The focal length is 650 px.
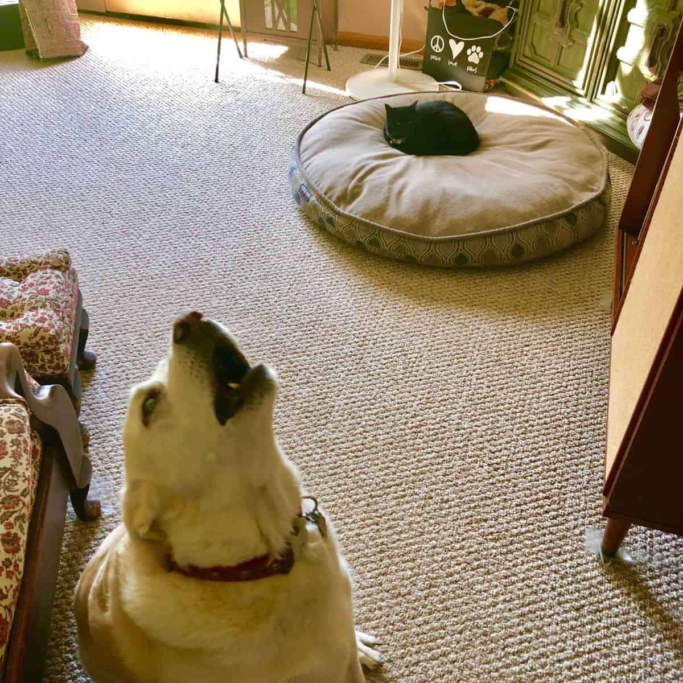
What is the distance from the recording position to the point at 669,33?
2379mm

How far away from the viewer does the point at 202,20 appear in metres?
3.93

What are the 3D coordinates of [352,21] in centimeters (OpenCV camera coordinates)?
(6, -186, 378)

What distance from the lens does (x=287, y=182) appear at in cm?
256

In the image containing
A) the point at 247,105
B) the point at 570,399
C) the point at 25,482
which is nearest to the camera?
the point at 25,482

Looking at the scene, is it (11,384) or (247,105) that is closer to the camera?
(11,384)

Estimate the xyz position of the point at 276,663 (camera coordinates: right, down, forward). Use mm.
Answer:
(-84, 413, 831)

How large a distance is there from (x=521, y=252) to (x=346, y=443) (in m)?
0.89

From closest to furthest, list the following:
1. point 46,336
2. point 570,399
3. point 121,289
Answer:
point 46,336 → point 570,399 → point 121,289

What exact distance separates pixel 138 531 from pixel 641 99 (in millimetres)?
2450

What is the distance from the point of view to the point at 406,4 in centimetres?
361

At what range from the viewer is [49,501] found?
3.72 ft

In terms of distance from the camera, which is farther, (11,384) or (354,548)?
(354,548)

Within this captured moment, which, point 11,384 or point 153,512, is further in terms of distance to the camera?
point 11,384

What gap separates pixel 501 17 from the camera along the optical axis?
3055 mm

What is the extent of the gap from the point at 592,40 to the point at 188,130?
5.83 ft

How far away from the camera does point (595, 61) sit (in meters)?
2.75

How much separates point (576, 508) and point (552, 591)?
0.22 metres

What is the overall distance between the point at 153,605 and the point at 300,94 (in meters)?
2.87

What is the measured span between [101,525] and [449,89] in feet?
8.78

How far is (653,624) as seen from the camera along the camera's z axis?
1233mm

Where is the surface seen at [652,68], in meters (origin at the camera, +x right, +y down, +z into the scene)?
(1.19, -1.04, 2.47)

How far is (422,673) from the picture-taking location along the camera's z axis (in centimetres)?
118
